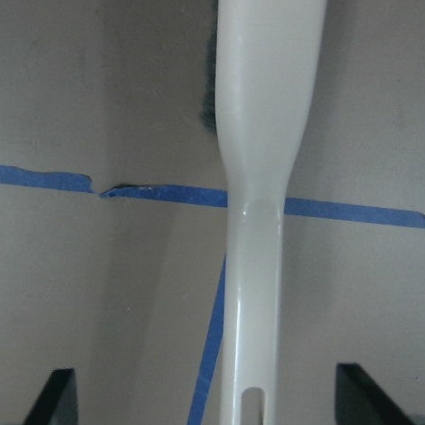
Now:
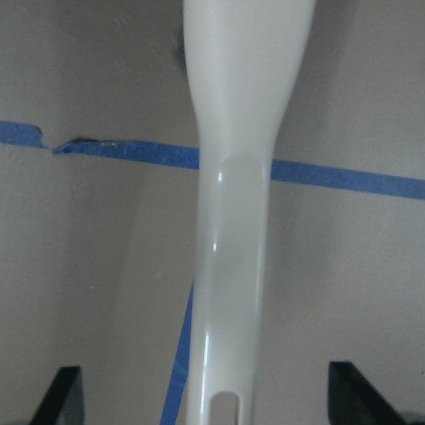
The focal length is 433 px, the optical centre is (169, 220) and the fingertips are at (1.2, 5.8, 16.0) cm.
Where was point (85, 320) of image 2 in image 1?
[122, 337]
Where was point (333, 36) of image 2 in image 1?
[327, 99]
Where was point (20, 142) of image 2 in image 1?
[73, 188]
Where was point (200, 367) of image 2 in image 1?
[234, 367]
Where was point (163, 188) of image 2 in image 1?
[190, 223]
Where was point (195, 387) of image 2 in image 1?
[227, 383]
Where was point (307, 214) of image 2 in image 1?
[310, 242]
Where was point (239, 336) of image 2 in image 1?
[263, 342]
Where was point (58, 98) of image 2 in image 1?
[105, 153]
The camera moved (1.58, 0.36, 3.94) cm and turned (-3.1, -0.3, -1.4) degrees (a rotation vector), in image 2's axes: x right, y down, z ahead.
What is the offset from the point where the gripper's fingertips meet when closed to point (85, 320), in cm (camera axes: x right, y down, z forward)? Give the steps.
In image 1: (122, 337)
Lens distortion: small
Without the rotation = (122, 337) rotated by (3.1, 0.3, 1.4) degrees = (122, 311)
Parallax in x = 122 - 85 = 37 px
Pixels from centre = 122 - 169 = -47 px
Depth = (focal length × move right - pixels from centre × move ahead) / parallax = (433 × 1.58 - (-47) × 3.94) / 37 = (684.14 - (-185.18)) / 37 = 869.32 / 37 = 23.5 cm
Right of the camera = (x - centre x) × depth / focal length = (85 - 169) × 23.5 / 433 = -4.6 cm
Down from the camera = (y - centre y) × depth / focal length = (320 - 220) × 23.5 / 433 = 5.4 cm
From the fingertips = (right, down, depth) - fingertips = (-4.6, 5.4, 23.5) - (1.2, 5.8, 16.0) = (-5.8, -0.4, 7.5) cm
If I closed now, would that point be between the fingertips? no
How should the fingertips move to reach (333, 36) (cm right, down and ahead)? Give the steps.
In image 1: (327, 99)
Lens distortion: small
Without the rotation = (327, 99) rotated by (3.1, 0.3, 1.4) degrees = (335, 77)
Parallax in y = 77 - 36 = 41 px
Pixels from centre = 77 - 220 = -143 px
Depth = (focal length × move down - pixels from centre × move ahead) / parallax = (433 × 0.36 - (-143) × 3.94) / 41 = (155.88 - (-563.42)) / 41 = 719.3 / 41 = 17.5 cm
Right of the camera = (x - centre x) × depth / focal length = (333 - 169) × 17.5 / 433 = 6.6 cm
Down from the camera = (y - centre y) × depth / focal length = (36 - 220) × 17.5 / 433 = -7.4 cm
From the fingertips = (right, down, depth) - fingertips = (6.6, -7.4, 17.5) - (1.2, 5.8, 16.0) = (5.4, -13.2, 1.5) cm
If I closed now, would that point be between the fingertips? no
